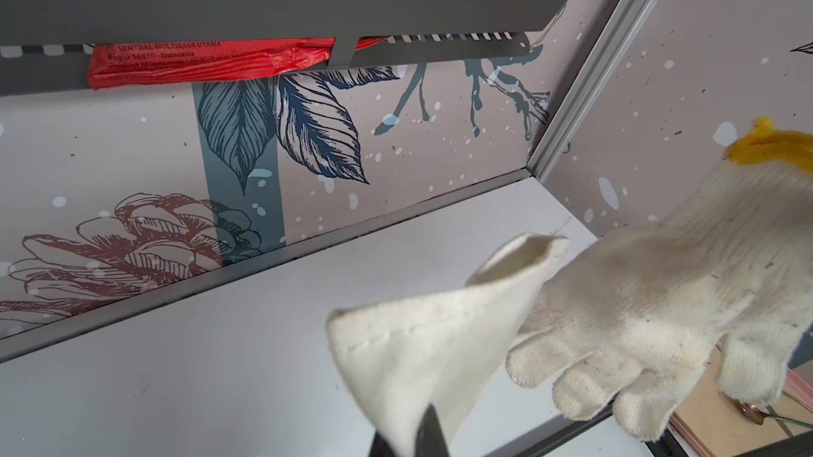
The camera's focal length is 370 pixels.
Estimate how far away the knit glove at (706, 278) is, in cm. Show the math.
Physical span ≈ 14.1 cm
Edges: (613, 407), (810, 136)
Apparent span = sqrt((810 - 613)^2 + (407 - 136)^2) = 335 px
Depth = focal length * physical span / apparent span = 370 * 14.1 / 335 = 15.6 cm
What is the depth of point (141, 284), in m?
0.451
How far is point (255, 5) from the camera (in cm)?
17.0
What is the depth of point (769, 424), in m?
0.511
